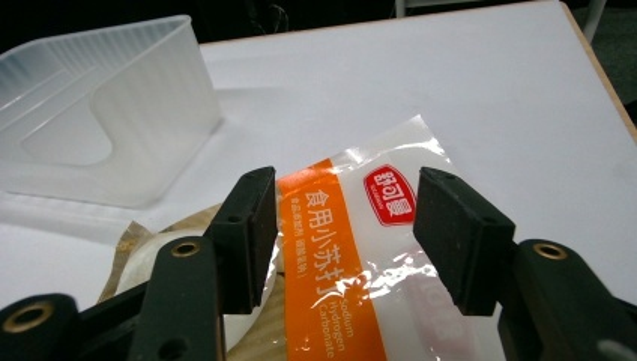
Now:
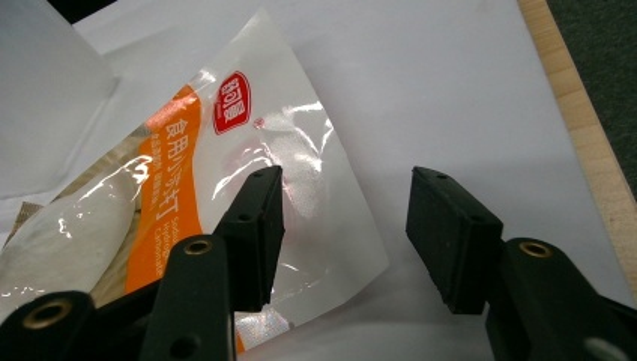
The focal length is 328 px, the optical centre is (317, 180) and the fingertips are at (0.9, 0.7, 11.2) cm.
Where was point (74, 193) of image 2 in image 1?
[190, 228]
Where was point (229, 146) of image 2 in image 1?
[400, 241]
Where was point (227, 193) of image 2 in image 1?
[406, 290]
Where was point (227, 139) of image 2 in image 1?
[397, 233]
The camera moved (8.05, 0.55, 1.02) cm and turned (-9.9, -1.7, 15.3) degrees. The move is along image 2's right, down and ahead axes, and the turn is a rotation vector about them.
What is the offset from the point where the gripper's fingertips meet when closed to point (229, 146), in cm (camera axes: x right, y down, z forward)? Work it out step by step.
Match in image 1: (400, 241)
Lens distortion: small
Corrected for the turn = (400, 241) rotated by (9.9, 1.7, -15.3) degrees = (415, 159)
Shift in x = 415 - 229 = 186 px
Pixels from centre = 415 - 317 = 98 px
Depth = (focal length · move right - pixels from centre · move ahead) / shift = (328 · 8.05 - 98 · 1.02) / 186 = (2640.4 - 99.96) / 186 = 2540.44 / 186 = 13.7 cm
Right of the camera = (x - centre x) · depth / focal length = (229 - 317) · 13.7 / 328 = -3.7 cm
Down from the camera = (y - centre y) · depth / focal length = (146 - 180) · 13.7 / 328 = -1.4 cm
Offset = (right, down, depth) - fingertips = (-3.7, -1.4, 13.7) - (0.9, 0.7, 11.2) = (-4.6, -2.1, 2.5) cm
Would the fingertips close on that exact spot? no
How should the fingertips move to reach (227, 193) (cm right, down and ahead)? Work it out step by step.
Match in image 1: (406, 290)
Lens distortion: small
Corrected for the turn = (406, 290) rotated by (9.9, 1.7, -15.3) degrees = (431, 204)
Shift in x = 431 - 227 = 204 px
Pixels from centre = 431 - 317 = 114 px
Depth = (focal length · move right - pixels from centre · move ahead) / shift = (328 · 8.05 - 114 · 1.02) / 204 = (2640.4 - 116.28) / 204 = 2524.12 / 204 = 12.4 cm
Right of the camera = (x - centre x) · depth / focal length = (227 - 317) · 12.4 / 328 = -3.4 cm
Down from the camera = (y - centre y) · depth / focal length = (193 - 180) · 12.4 / 328 = 0.5 cm
Offset = (right, down, depth) - fingertips = (-3.4, 0.5, 12.4) - (0.9, 0.7, 11.2) = (-4.3, -0.2, 1.2) cm
Would the fingertips close on that exact spot? maybe
